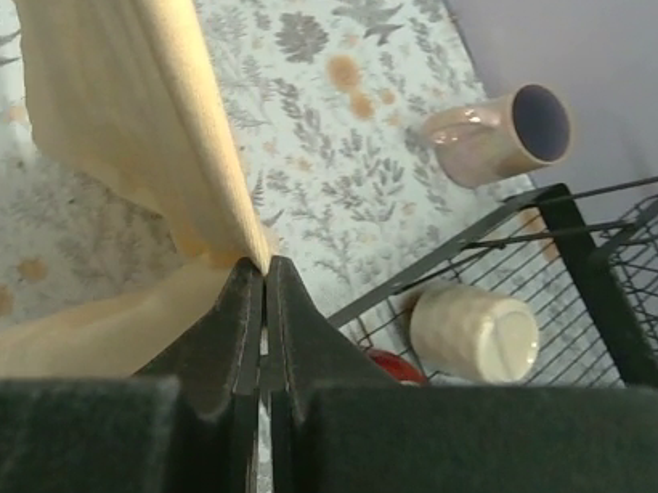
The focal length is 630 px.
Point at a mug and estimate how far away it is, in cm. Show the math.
Pixel: (517, 134)
Opposite edges: (436, 156), (568, 115)
Span in pixels = sqrt((568 - 436)^2 + (156 - 115)^2) = 138 px
Actual span ≈ 13.9 cm
Distance from the camera = focal length * actual span / span in pixels = 630 * 13.9 / 138 = 63.5 cm
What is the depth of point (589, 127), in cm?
70.0
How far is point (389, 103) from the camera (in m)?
0.70
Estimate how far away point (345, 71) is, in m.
0.68
